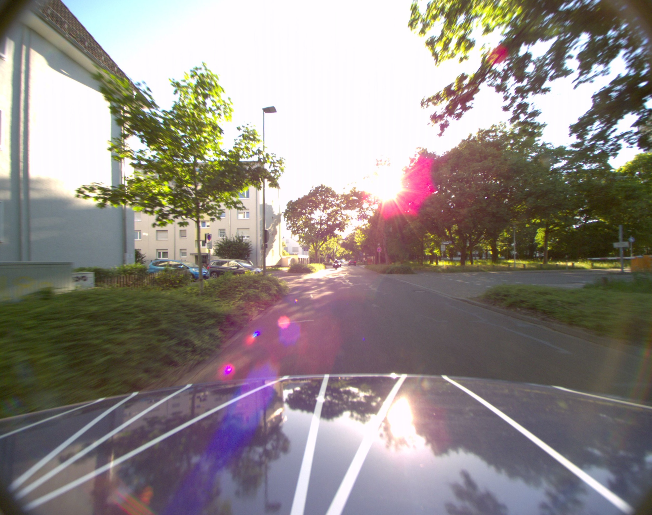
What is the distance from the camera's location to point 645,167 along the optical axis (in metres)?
25.6

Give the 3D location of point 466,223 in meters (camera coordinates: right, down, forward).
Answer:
(12.26, -3.18, 20.08)

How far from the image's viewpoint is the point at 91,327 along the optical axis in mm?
2947

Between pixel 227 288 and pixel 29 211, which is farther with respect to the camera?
pixel 29 211

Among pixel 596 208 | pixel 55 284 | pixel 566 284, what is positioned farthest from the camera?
pixel 596 208

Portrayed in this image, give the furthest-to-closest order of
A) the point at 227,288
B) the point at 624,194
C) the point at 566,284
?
the point at 624,194
the point at 566,284
the point at 227,288

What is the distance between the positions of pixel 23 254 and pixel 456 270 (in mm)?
26235

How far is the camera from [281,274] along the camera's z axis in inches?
977

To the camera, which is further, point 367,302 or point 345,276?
point 345,276

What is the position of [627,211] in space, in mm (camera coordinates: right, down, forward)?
(29739, -4782, 22659)

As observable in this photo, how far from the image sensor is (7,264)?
7718 mm

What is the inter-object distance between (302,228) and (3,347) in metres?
39.2

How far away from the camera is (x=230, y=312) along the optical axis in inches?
234

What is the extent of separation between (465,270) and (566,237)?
2257cm

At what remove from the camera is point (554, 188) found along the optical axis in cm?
1817

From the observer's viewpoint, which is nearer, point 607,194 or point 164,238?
point 607,194

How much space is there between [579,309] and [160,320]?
8.83 m

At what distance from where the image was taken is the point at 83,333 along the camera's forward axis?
9.31 ft

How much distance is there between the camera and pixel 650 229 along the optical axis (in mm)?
22726

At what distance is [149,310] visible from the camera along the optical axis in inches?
159

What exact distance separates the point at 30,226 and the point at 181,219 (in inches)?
287

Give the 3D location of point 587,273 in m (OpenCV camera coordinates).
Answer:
(20.32, 1.06, 17.87)

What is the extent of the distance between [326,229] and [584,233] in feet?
109
